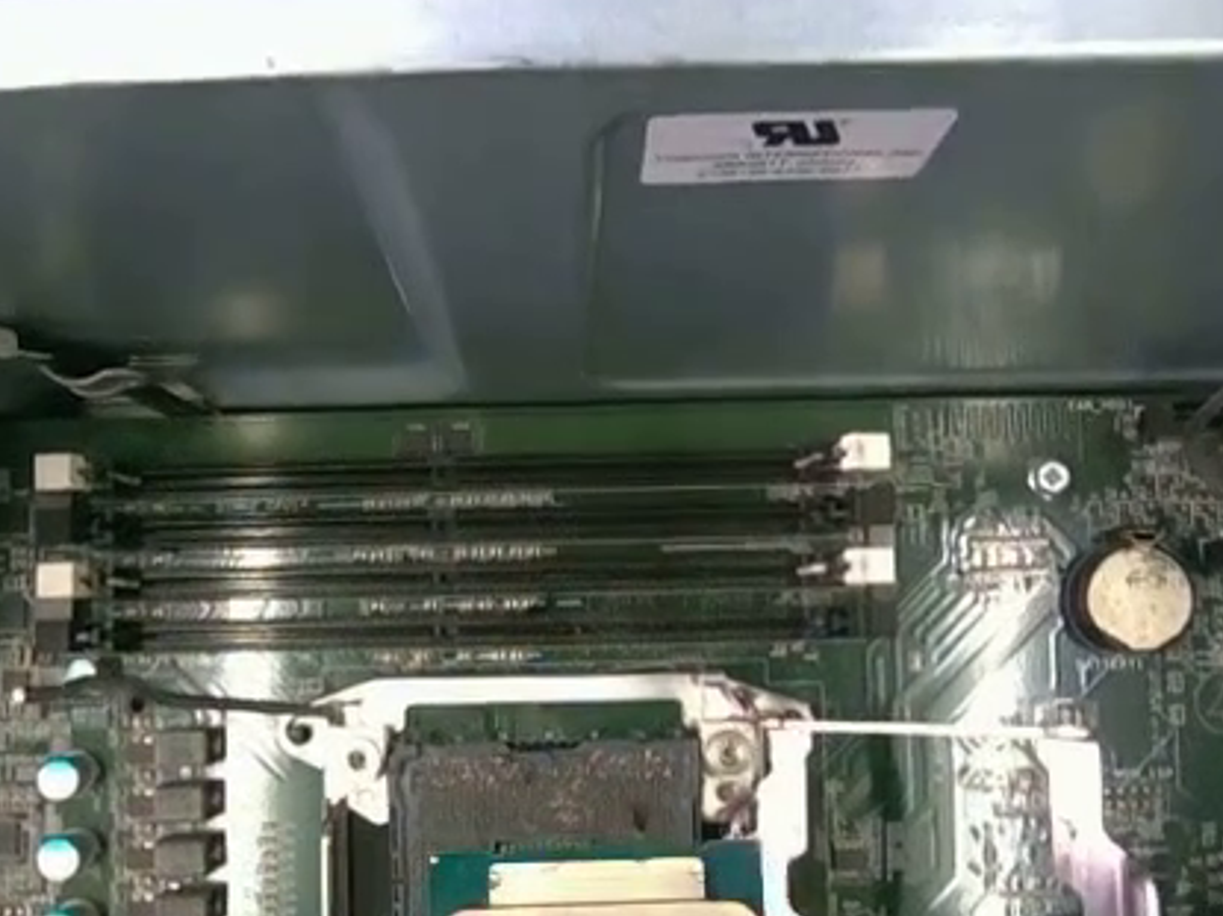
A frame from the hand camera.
The coin battery width? Answer: 2.4 cm.
Which is the more distant of the coin battery and the cpu cover? Answer: The coin battery.
